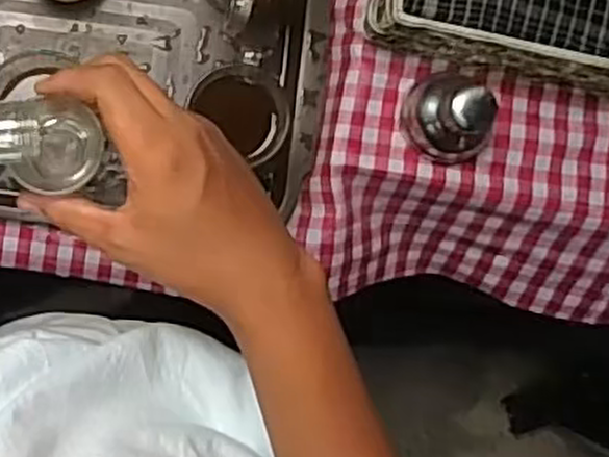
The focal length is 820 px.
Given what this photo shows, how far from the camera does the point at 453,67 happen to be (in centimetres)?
69.9

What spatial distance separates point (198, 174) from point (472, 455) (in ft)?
4.112

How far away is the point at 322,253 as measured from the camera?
707 mm

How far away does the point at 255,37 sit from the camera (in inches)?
28.35

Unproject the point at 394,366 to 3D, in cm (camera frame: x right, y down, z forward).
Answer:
(14.9, 24.2, 156.1)

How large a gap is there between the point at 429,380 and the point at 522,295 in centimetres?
77.4

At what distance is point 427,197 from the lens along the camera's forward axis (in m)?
0.716

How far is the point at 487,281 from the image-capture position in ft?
2.597

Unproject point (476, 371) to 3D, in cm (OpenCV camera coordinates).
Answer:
(28.0, 23.5, 150.4)

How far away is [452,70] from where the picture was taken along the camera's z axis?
0.700 m

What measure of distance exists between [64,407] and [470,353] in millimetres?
1196

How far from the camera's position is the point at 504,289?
795mm

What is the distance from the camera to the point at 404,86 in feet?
2.259

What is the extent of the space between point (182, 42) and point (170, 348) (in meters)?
0.324

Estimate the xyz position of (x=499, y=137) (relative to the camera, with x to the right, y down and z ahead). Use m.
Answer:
(0.155, -0.078, 0.706)

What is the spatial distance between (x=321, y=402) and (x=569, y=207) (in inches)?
15.63

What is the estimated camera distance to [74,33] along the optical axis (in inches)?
26.89
